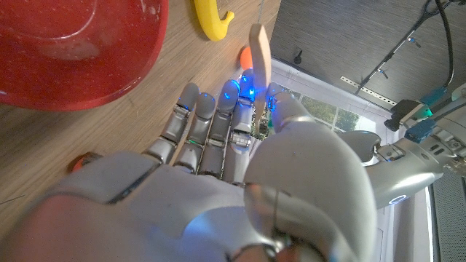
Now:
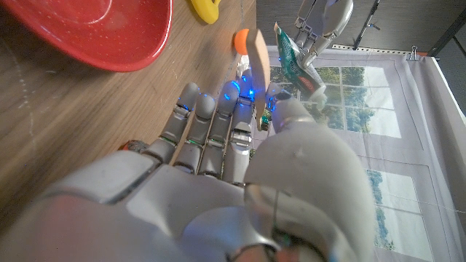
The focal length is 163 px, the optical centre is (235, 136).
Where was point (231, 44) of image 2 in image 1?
[237, 58]
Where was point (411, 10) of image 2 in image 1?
[421, 71]
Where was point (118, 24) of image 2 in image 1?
[96, 42]
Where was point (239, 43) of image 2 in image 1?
[245, 57]
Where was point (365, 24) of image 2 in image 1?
[376, 68]
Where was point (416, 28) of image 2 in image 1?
[420, 88]
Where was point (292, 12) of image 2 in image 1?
[313, 31]
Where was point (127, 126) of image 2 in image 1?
[88, 138]
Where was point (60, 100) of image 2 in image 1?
[1, 116]
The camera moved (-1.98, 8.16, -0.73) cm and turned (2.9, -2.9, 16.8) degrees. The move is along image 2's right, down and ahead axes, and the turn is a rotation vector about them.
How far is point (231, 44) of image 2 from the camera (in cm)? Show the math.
Same point in image 1: (237, 58)
Lens distortion: small, but non-square pixels can throw off triangulation
Depth by eye ≈ 55.5 cm
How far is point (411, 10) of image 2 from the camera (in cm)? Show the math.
Same point in image 1: (421, 71)
Lens distortion: small, but non-square pixels can throw off triangulation
Depth by eye ≈ 145.6 cm
